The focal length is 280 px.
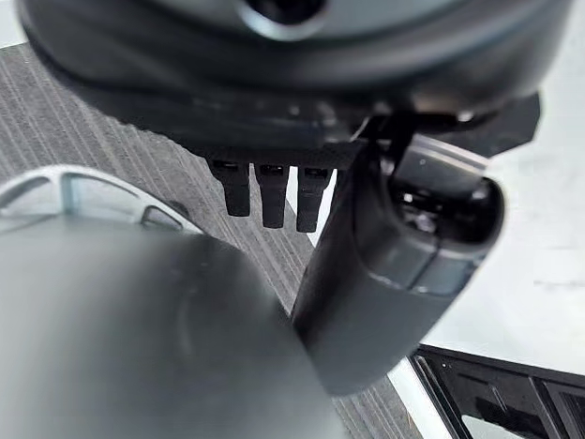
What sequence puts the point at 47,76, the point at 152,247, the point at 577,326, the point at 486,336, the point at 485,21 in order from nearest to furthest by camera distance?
the point at 485,21, the point at 152,247, the point at 577,326, the point at 486,336, the point at 47,76

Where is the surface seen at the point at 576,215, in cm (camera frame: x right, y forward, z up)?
(23.0, 21.9, 0.4)

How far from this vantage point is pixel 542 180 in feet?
0.75

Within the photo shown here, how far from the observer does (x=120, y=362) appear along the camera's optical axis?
6.8 cm

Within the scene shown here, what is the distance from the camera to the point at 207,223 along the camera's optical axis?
0.62 metres

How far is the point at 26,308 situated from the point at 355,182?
0.310ft

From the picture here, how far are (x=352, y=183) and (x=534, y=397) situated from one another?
1.569ft

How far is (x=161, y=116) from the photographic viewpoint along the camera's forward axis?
2.28 inches

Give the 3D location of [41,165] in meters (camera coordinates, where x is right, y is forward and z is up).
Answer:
(-0.461, 0.552, 0.098)

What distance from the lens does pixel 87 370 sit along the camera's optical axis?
0.06 metres

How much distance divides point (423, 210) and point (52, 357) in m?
0.09

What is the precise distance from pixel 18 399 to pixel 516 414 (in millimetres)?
559

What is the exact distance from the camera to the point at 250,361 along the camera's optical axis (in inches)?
3.10

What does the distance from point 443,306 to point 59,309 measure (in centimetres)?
10.0

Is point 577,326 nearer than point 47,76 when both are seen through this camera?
Yes

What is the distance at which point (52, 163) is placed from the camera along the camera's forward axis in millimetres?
558

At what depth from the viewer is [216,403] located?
6.4 centimetres

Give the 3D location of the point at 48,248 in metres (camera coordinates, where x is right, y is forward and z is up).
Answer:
(-0.089, 0.109, -0.011)

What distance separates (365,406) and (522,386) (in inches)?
15.51

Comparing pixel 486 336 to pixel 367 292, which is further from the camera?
pixel 486 336

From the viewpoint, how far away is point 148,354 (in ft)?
0.24

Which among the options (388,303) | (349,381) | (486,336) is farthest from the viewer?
(486,336)

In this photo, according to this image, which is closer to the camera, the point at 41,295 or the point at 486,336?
the point at 41,295
